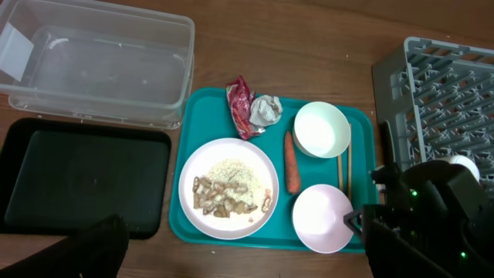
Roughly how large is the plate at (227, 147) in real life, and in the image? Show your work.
True size ~ 18.6 cm
Edges: (228, 138), (228, 239)
Size in pixels = 239 - 138 = 101 px
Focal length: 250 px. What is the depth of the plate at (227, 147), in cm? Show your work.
Depth = focal length * true size / size in pixels = 250 * 18.6 / 101 = 46.0 cm
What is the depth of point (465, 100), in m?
0.602
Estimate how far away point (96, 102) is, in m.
0.405
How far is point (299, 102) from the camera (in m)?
0.553
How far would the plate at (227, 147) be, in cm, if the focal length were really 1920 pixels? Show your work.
Depth = focal length * true size / size in pixels = 1920 * 18.6 / 101 = 353.6 cm
